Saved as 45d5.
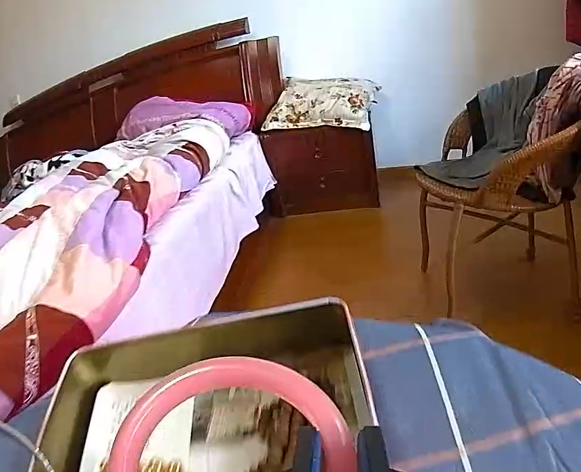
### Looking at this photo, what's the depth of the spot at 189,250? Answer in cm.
114.7 cm.

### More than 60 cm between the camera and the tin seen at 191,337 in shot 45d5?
No.

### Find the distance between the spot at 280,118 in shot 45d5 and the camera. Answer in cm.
196.1 cm.

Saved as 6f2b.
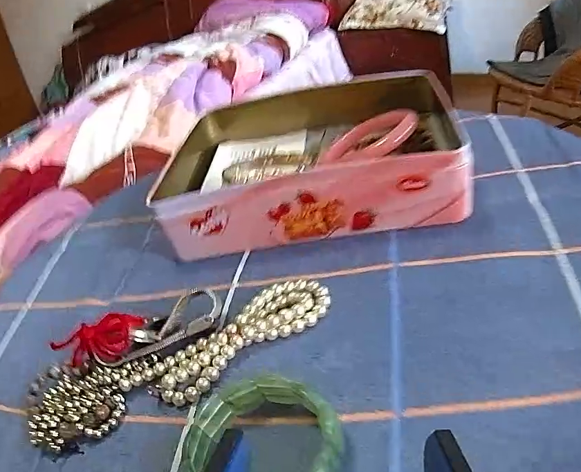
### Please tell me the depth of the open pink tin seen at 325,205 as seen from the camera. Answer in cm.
24.2 cm.

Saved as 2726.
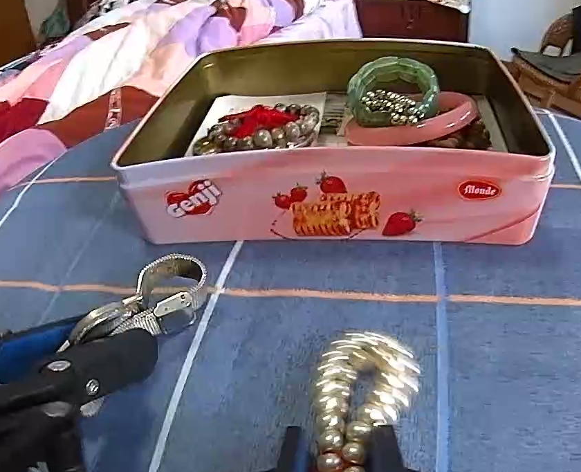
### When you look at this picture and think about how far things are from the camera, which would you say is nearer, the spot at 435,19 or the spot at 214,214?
The spot at 214,214.

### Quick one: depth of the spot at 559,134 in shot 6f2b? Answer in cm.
28.7 cm.

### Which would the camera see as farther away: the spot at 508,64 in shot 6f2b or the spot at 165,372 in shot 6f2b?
The spot at 508,64 in shot 6f2b.

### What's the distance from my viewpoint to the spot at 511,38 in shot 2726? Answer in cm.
190.8 cm.

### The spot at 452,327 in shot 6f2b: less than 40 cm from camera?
Yes.

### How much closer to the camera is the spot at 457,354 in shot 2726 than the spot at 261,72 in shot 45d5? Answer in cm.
188.3 cm.

